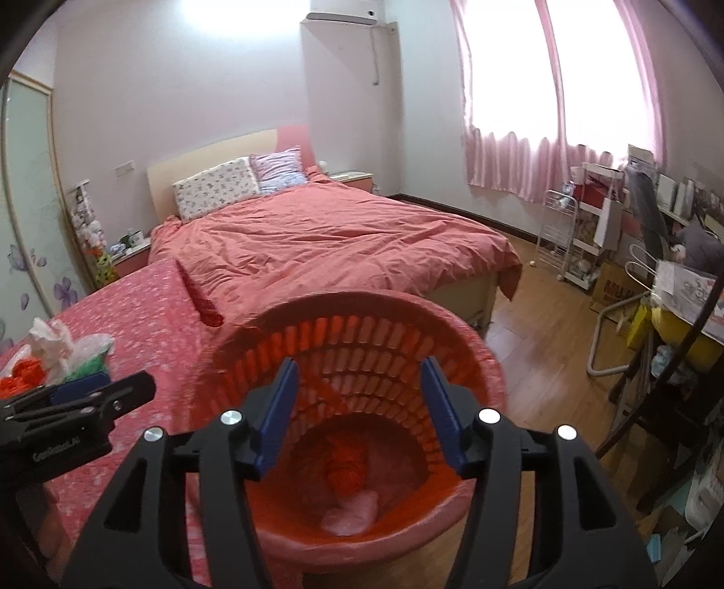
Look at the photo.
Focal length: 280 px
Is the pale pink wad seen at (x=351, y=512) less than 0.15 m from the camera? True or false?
false
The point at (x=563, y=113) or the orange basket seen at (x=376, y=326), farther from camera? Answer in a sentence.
The more distant is the point at (x=563, y=113).
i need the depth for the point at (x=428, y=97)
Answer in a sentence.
I'd estimate 2.24 m.
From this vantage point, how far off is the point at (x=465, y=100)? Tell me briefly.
Around 1.87 m.
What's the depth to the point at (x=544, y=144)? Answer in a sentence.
It's about 1.51 m away.
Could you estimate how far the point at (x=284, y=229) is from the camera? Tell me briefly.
Around 1.33 m.
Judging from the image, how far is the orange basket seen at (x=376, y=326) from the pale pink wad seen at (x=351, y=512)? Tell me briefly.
roughly 0.26 m
